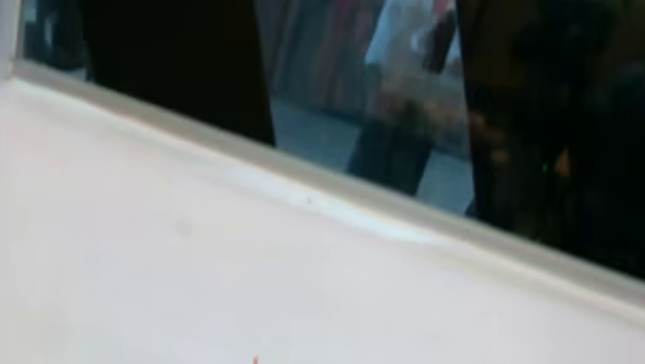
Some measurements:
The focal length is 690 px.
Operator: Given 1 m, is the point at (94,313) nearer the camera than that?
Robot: yes
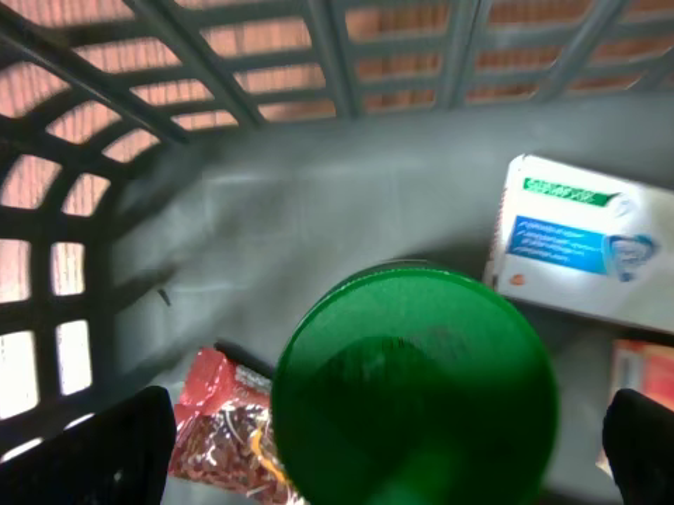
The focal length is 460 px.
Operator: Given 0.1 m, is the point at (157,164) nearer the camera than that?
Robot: no
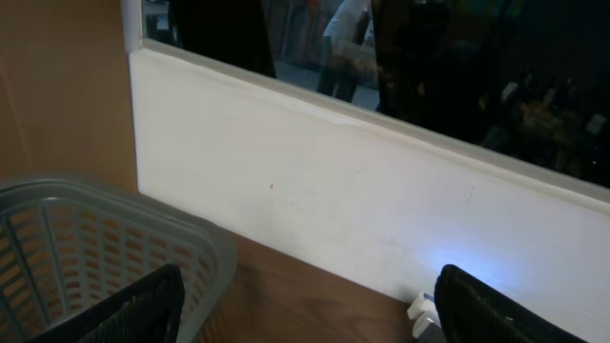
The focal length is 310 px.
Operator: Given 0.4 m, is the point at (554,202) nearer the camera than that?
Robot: no
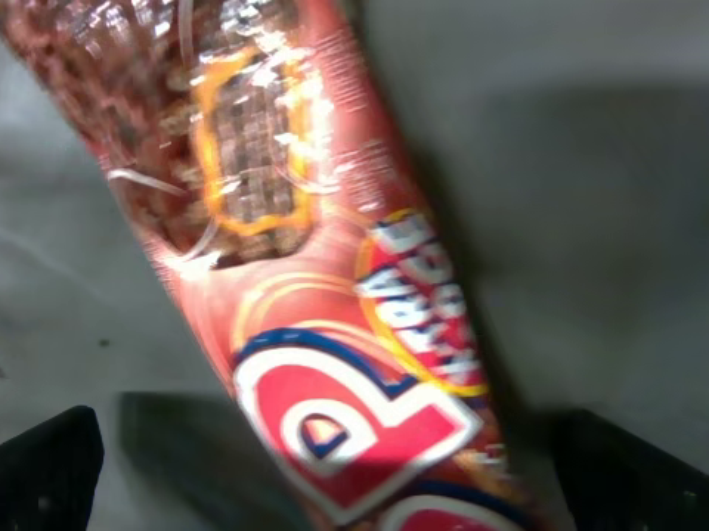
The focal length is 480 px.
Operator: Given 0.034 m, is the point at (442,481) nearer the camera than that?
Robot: no
